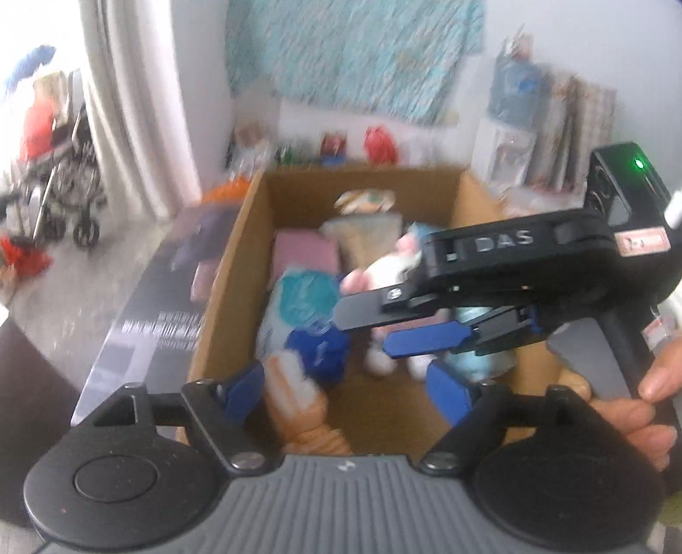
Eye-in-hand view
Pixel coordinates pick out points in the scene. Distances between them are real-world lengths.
Pixel (76, 360) and pixel (92, 131) sit about 114.2 centimeters from each other.
Pixel (489, 407) and pixel (196, 362) are 18.7 centimeters apart.
Seen from the camera, pixel (359, 258) lies at a depth of 39.9 centimeters.
The estimated depth of pixel (97, 233) from the camera is 135.8 centimeters.
Between pixel (489, 407) and pixel (92, 131), the lens is nearest to pixel (489, 407).
Comparing pixel (196, 362) and pixel (221, 129), the smaller distance from the camera belongs to pixel (196, 362).
